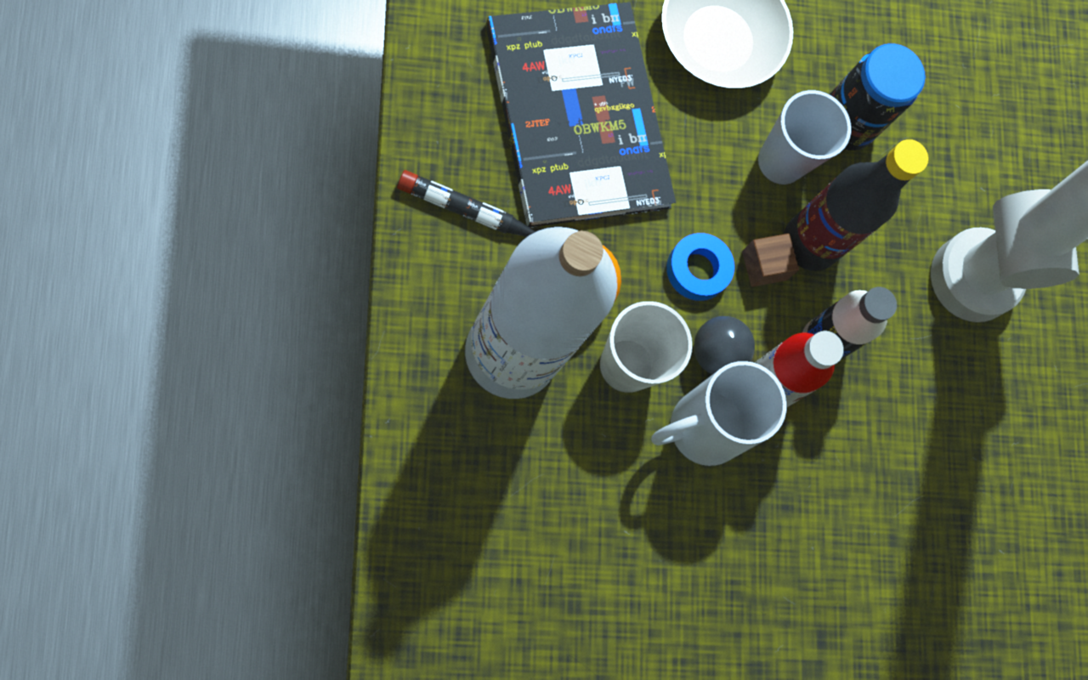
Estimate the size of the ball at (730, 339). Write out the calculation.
Actual span: about 5.4 cm
Edges: (694, 352), (751, 333)
Apparent span = sqrt((751 - 694)^2 + (352 - 333)^2) = 60 px
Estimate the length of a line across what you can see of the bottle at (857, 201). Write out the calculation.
Actual span: about 5.9 cm
Edges: (837, 176), (878, 228)
Apparent span = sqrt((878 - 837)^2 + (228 - 176)^2) = 66 px
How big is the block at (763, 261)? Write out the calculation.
Actual span: about 4.6 cm
Edges: (746, 266), (794, 253)
Apparent span = sqrt((794 - 746)^2 + (266 - 253)^2) = 50 px
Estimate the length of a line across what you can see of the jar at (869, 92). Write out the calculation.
Actual span: about 6.1 cm
Edges: (850, 72), (895, 118)
Apparent span = sqrt((895 - 850)^2 + (118 - 72)^2) = 64 px
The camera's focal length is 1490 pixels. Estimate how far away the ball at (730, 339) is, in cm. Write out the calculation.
Distance from the camera = focal length * actual span / apparent span = 1490 * 5.4 / 60 = 134.1 cm
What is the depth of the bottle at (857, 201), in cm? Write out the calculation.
Distance from the camera = focal length * actual span / apparent span = 1490 * 5.9 / 66 = 133.2 cm
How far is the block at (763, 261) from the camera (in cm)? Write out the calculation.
Distance from the camera = focal length * actual span / apparent span = 1490 * 4.6 / 50 = 137.1 cm
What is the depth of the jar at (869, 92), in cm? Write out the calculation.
Distance from the camera = focal length * actual span / apparent span = 1490 * 6.1 / 64 = 142.0 cm
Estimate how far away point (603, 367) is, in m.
1.37
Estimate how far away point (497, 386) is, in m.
1.34
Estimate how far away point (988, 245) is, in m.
1.40
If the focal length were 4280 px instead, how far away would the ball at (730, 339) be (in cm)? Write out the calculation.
Distance from the camera = focal length * actual span / apparent span = 4280 * 5.4 / 60 = 385.2 cm
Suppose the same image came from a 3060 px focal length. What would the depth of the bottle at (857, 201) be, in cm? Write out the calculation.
Distance from the camera = focal length * actual span / apparent span = 3060 * 5.9 / 66 = 273.5 cm
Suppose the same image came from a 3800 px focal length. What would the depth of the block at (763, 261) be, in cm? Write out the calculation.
Distance from the camera = focal length * actual span / apparent span = 3800 * 4.6 / 50 = 349.6 cm
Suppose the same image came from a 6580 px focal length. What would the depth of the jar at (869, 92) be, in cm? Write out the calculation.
Distance from the camera = focal length * actual span / apparent span = 6580 * 6.1 / 64 = 627.2 cm
